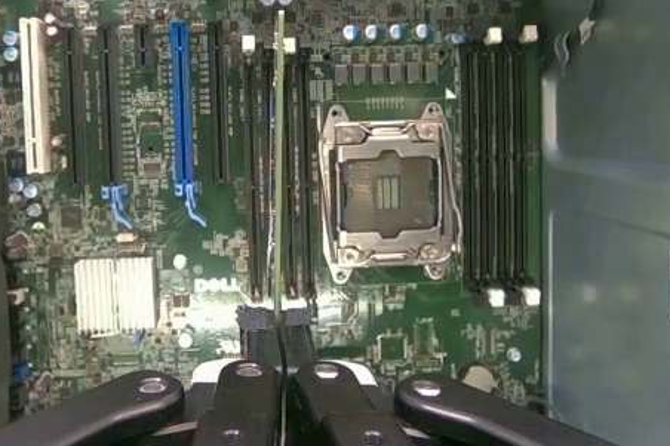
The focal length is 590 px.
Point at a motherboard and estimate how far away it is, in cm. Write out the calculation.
Position in the image: (233, 126)
Edge pixels: (4, 160), (538, 149)
Size in the image = sqrt((538 - 4)**2 + (160 - 149)**2) = 534 px
Actual size ~ 30.8 cm
Depth = focal length * actual size / size in the image = 590 * 30.8 / 534 = 34.0 cm
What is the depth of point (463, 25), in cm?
33.6
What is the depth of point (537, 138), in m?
0.34
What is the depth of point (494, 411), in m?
0.09
